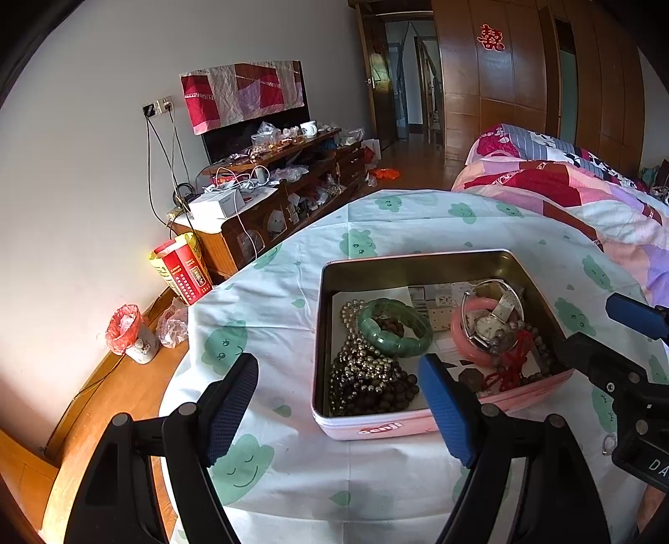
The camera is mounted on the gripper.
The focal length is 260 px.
Estimate the true distance between the shallow pink tin at 376,429 and the pale cloth at 376,473. [millimetres]
37
Range to the pale cloth at 376,473 in millimetres?
141
please estimate depth for the point at 318,229
[millimetres]
369
Of the two, the shallow pink tin at 376,429 and the point at 242,285, which is closest to the camera?
shallow pink tin at 376,429
The point at 361,194 is it farther from camera than the point at 383,106? Yes or no?
No.
Less than 1000 mm from the camera: is that where the point at 492,103 is? Yes or no?
No.
what depth is the point at 353,148 at
[millimetres]
1727
